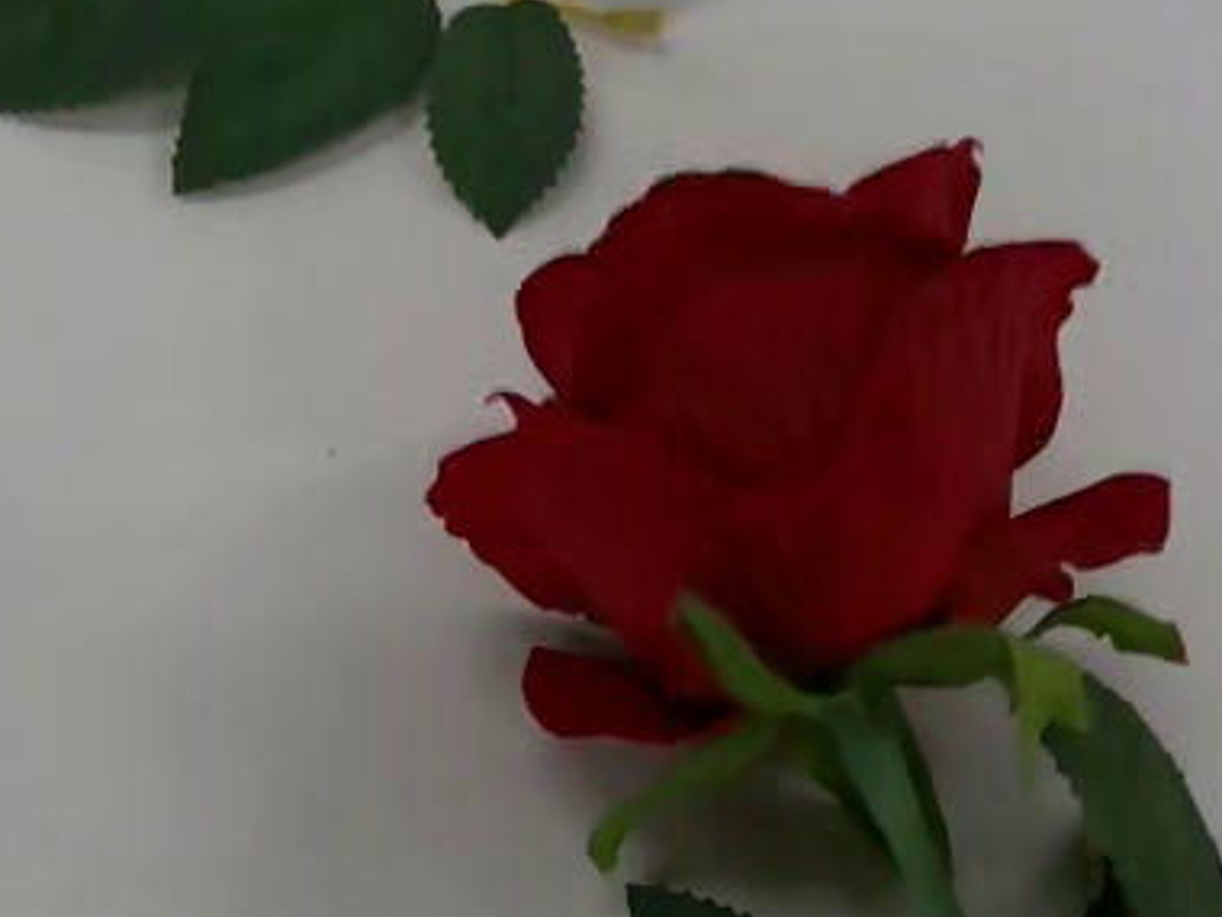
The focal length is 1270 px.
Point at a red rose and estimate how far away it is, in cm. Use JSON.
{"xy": [818, 426], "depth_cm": 13.6}
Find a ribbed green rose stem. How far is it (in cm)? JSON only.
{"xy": [879, 770], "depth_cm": 15.2}
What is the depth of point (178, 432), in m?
0.198
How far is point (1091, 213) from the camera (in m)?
0.236
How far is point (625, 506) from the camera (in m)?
0.142
